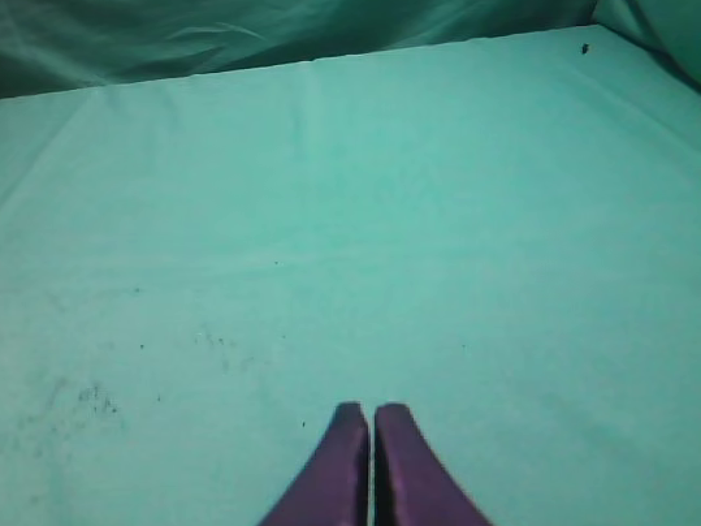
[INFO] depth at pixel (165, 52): 0.688 metres
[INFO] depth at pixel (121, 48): 0.688 metres
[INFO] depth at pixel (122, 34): 0.679 metres
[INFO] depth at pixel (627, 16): 0.585 metres
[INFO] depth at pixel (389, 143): 0.484 metres
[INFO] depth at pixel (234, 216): 0.429 metres
